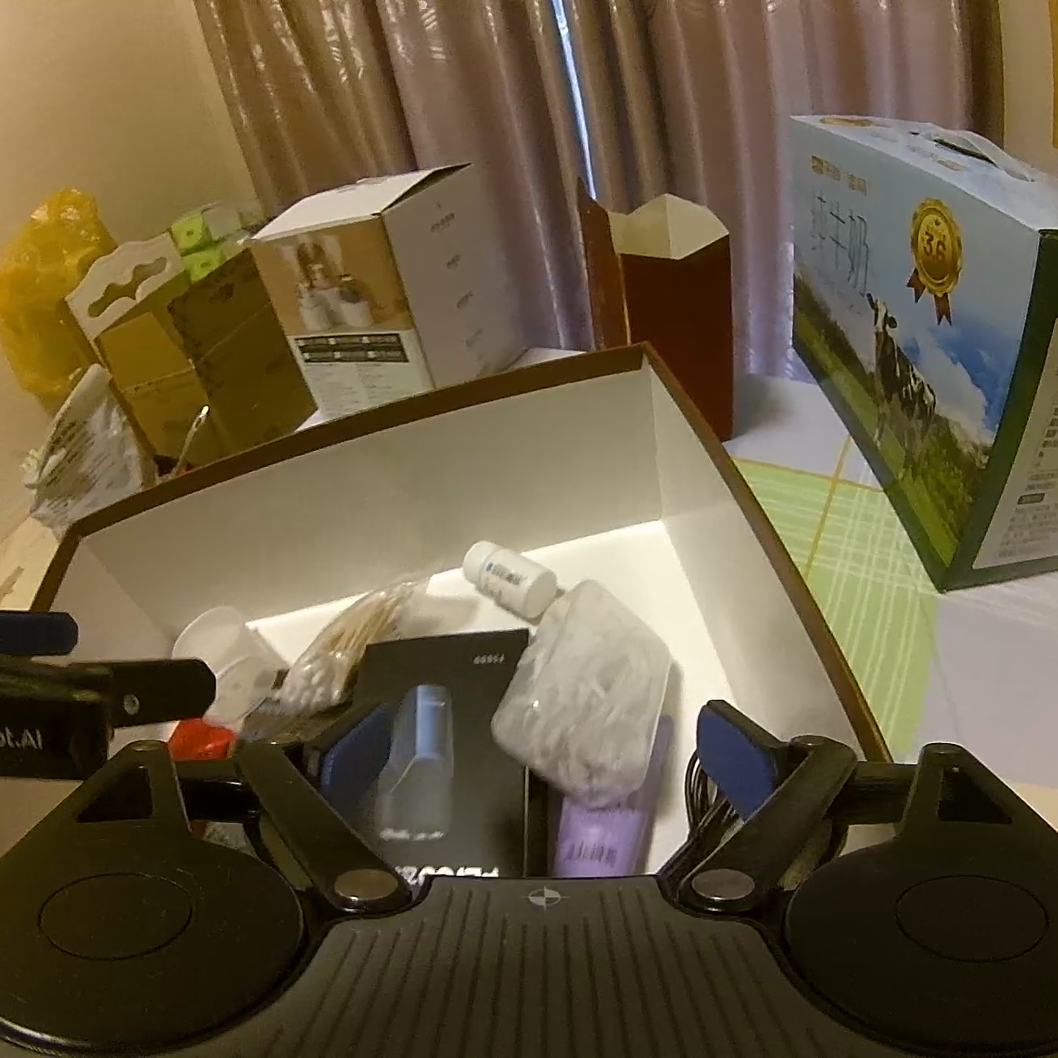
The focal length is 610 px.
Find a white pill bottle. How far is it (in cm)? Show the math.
Location: (509, 579)
Edges: (495, 603), (525, 556)
Span in the image = √((525 − 495)² + (603 − 556)²) = 56 px
Actual span ≈ 2.9 cm
Distance = focal length × actual span ÷ span in the image = 610 × 2.9 ÷ 56 = 31.6 cm
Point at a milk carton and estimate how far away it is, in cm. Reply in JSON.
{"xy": [977, 351], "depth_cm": 20.4}
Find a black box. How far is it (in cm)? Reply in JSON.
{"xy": [456, 733], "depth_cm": 23.7}
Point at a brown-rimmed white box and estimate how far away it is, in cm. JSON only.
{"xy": [399, 489], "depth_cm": 31.0}
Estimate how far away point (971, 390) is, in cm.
21.7
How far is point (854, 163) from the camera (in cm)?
25.9
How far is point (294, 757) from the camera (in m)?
0.095
